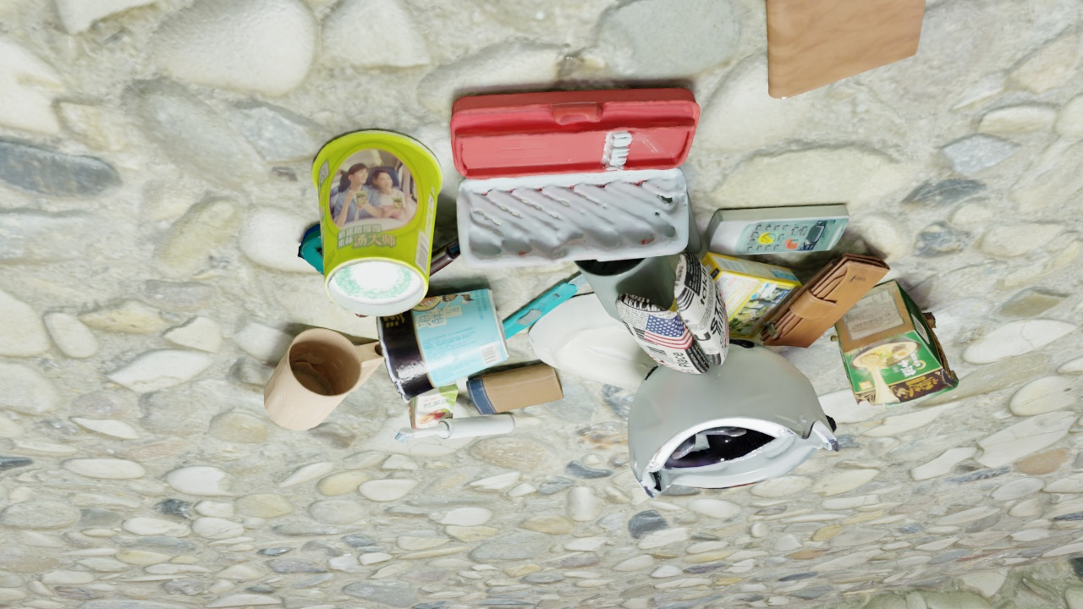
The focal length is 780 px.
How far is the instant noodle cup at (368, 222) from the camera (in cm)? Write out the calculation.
Edge pixels: (376, 129), (376, 316)
Actual size ≈ 15.5 cm
Apparent size = 316 - 129 = 187 px
Depth = focal length * actual size / apparent size = 780 * 15.5 / 187 = 64.7 cm
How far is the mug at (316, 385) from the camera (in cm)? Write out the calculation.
Edge pixels: (284, 428), (371, 342)
Actual size ≈ 14.1 cm
Apparent size = sqrt((371 - 284)^2 + (428 - 342)^2) = 122 px
Depth = focal length * actual size / apparent size = 780 * 14.1 / 122 = 90.1 cm
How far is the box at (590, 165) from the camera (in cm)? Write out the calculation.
Edge pixels: (450, 142), (693, 142)
Actual size ≈ 20.3 cm
Apparent size = 693 - 450 = 243 px
Depth = focal length * actual size / apparent size = 780 * 20.3 / 243 = 65.2 cm
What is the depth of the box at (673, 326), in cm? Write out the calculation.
Edge pixels: (617, 297), (725, 358)
Actual size ≈ 11.8 cm
Apparent size = sqrt((725 - 617)^2 + (358 - 297)^2) = 124 px
Depth = focal length * actual size / apparent size = 780 * 11.8 / 124 = 74.2 cm
